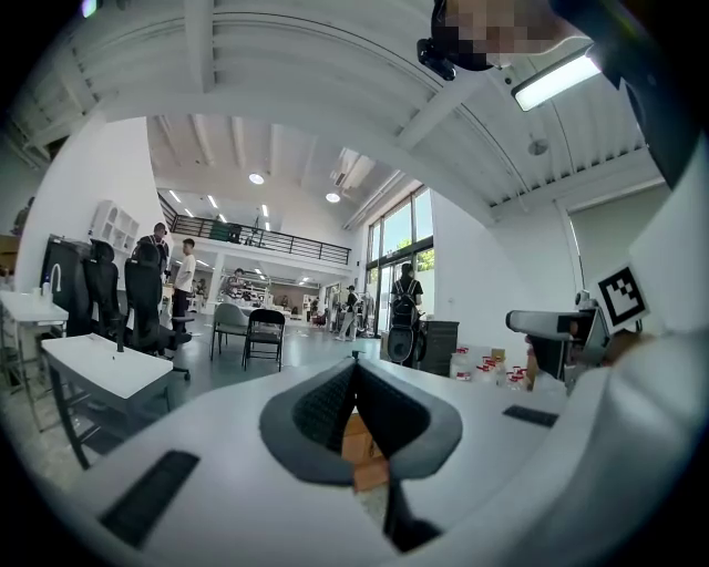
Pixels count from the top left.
how far is it point (x=274, y=132) to point (x=291, y=347)
A) 27 ft
B) 19 ft

B

Farther one, point (x=234, y=192) or point (x=331, y=137)?
A) point (x=331, y=137)
B) point (x=234, y=192)

B

what depth is point (x=291, y=347) at
A) 10 ft
B) 16 ft

A

Range to point (x=452, y=272)?
A) 9 ft
B) 15 ft
C) 5 ft

A

Between point (x=452, y=272) and point (x=331, y=137), how far is it?
A) 9 ft
B) 31 ft
C) 17 ft
D) 58 ft

A

